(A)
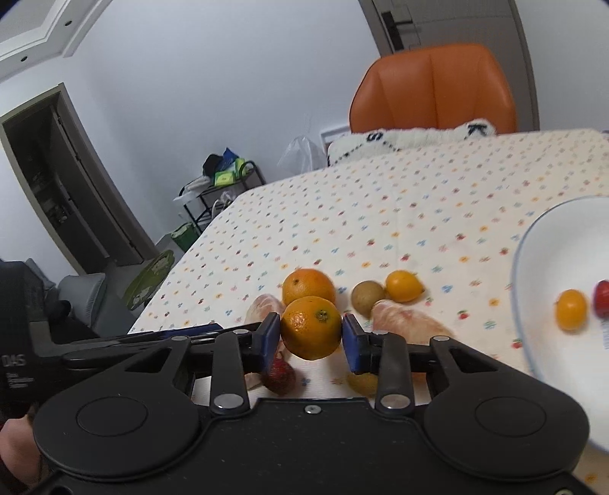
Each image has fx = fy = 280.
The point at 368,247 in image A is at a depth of 10.8 inches.
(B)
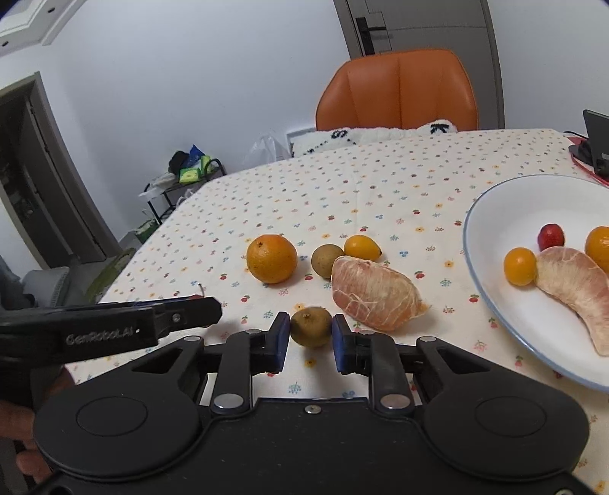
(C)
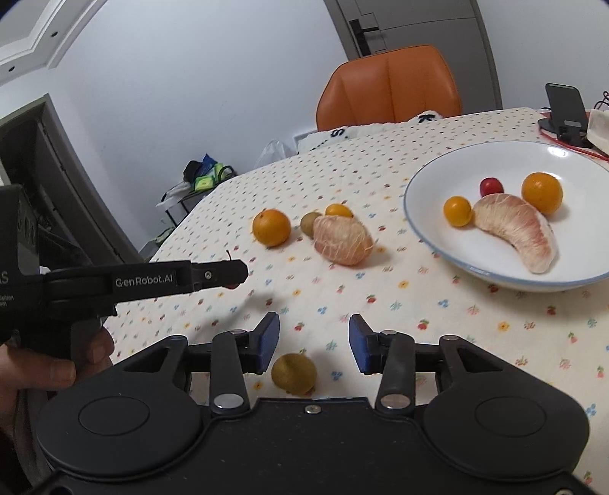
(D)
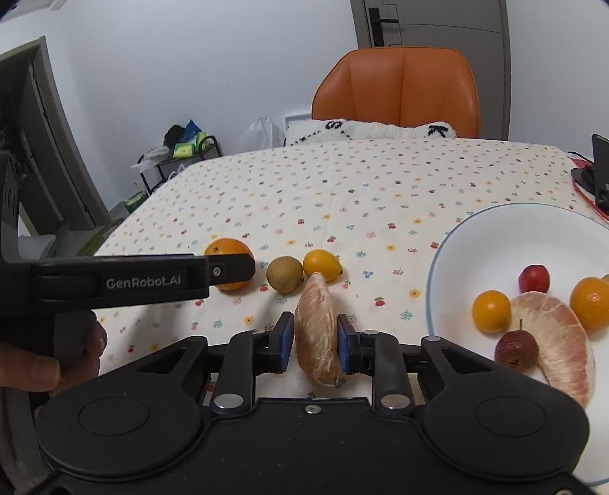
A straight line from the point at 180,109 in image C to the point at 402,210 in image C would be 79.9 inches long.
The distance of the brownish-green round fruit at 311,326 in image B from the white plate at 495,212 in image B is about 6.4 inches.
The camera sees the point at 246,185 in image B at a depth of 18.0 inches.
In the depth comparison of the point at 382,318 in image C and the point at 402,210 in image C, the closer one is the point at 382,318 in image C.
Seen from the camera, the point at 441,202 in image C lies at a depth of 9.2 inches.
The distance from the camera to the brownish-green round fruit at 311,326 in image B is 5.5 inches.
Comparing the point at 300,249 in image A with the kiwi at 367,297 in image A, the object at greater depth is the point at 300,249 in image A.
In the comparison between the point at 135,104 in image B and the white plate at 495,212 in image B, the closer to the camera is the white plate at 495,212 in image B.
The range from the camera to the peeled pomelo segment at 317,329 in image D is 4.8 inches.
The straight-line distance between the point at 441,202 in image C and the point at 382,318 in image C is 4.9 inches.
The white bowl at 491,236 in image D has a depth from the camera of 6.9 inches.
